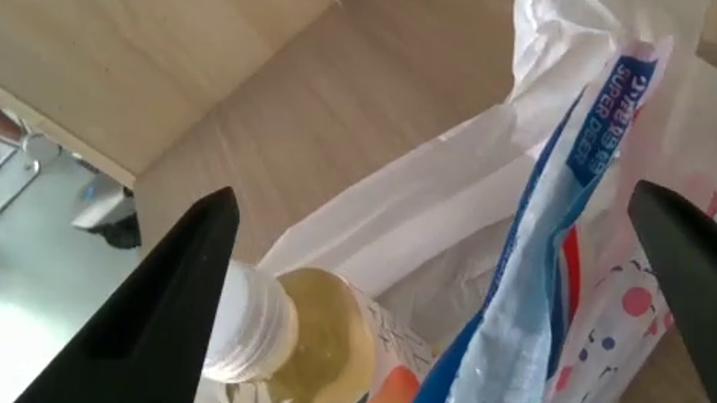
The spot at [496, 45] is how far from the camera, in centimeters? 46.0 centimeters
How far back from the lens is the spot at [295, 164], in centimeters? 49.7 centimeters
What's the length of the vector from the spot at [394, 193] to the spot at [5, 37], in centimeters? 40.9 centimeters
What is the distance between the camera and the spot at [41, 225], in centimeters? 229.6 centimeters
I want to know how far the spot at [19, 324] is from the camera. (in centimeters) 195.2 centimeters
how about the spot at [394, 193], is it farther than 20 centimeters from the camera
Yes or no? Yes
